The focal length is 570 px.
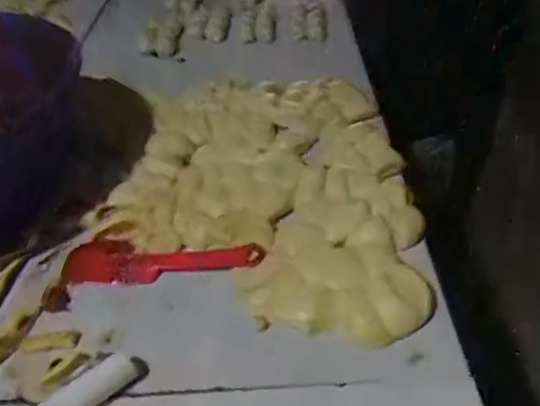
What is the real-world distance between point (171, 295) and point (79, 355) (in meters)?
0.094

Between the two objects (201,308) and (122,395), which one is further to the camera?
(201,308)

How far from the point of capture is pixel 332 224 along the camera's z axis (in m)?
0.570

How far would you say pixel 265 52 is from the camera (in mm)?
1068

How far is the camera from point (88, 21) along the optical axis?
41.54 inches

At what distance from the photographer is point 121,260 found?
55.3cm

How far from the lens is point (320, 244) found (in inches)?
21.85

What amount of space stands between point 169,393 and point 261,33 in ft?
2.460

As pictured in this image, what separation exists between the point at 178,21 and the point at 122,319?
67.7cm

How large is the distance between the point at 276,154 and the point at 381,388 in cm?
30.9

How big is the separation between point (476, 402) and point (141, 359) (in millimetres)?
266

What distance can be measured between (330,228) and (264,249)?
7.5 cm

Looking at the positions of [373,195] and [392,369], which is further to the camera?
[373,195]

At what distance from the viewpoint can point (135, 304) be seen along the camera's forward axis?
522 millimetres

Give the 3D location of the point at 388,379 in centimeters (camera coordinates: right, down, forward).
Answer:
(9.4, 14.0, 45.0)

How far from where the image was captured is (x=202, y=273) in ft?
1.757

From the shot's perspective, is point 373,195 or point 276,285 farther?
point 373,195

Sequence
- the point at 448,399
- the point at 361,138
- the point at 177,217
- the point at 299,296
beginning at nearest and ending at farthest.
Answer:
1. the point at 448,399
2. the point at 299,296
3. the point at 177,217
4. the point at 361,138

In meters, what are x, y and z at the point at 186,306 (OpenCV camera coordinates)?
(-0.076, 0.094, 0.513)

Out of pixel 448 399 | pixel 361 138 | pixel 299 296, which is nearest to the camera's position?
pixel 448 399

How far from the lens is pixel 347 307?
1.613 feet

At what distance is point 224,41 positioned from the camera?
3.512 feet

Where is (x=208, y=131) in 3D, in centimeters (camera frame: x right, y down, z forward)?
(-7.8, -9.1, 72.4)
